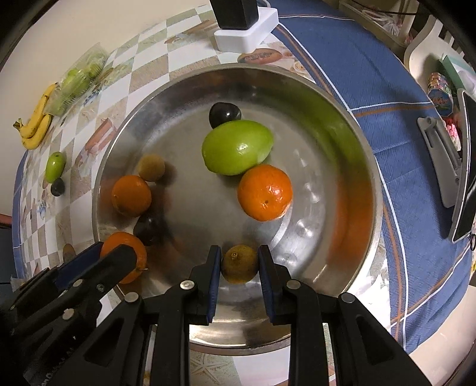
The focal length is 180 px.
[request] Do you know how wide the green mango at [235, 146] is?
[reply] 50 millimetres
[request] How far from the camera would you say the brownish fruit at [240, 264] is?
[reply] 107 millimetres
